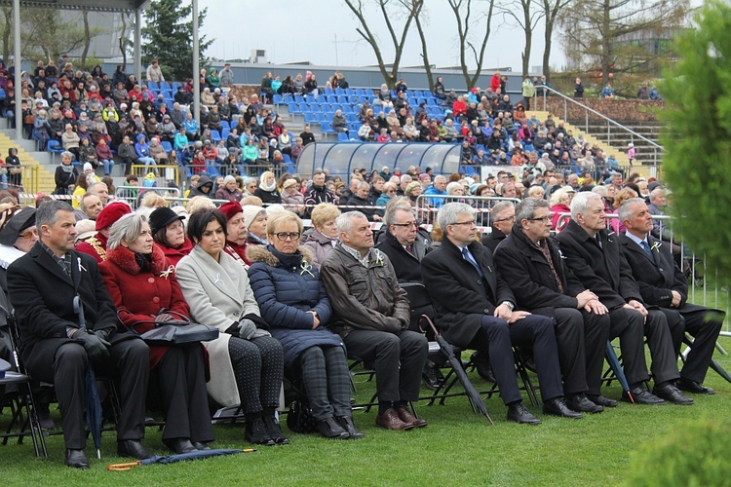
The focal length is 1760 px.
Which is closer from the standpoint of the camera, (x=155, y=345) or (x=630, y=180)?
(x=155, y=345)

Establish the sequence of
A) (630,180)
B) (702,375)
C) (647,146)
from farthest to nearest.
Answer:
(647,146) > (630,180) > (702,375)

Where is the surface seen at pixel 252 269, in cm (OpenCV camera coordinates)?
(-78, 18, 1223)

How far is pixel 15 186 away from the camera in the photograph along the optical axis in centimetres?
3257

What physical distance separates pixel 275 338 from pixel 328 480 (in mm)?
2302

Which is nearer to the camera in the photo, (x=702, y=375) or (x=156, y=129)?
(x=702, y=375)

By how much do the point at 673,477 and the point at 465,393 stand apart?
9.21 m

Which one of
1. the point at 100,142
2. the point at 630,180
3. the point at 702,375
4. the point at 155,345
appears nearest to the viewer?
the point at 155,345

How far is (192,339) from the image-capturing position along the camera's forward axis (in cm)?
1062

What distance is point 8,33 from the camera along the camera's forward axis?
218ft

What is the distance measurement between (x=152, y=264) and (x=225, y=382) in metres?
0.95

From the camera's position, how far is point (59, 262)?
1068 centimetres

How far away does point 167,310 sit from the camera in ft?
37.3

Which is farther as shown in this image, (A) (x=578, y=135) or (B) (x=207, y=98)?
(A) (x=578, y=135)

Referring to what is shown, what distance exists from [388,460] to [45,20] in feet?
170

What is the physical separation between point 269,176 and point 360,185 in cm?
148

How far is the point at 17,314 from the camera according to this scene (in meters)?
10.6

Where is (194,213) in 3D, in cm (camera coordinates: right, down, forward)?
(-117, -20, 1205)

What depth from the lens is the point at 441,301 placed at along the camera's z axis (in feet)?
44.1

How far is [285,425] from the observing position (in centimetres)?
1239

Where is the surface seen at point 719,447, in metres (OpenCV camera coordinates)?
(0.83, 0.48, 4.10)

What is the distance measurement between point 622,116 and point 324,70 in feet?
43.8

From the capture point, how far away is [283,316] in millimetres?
11971
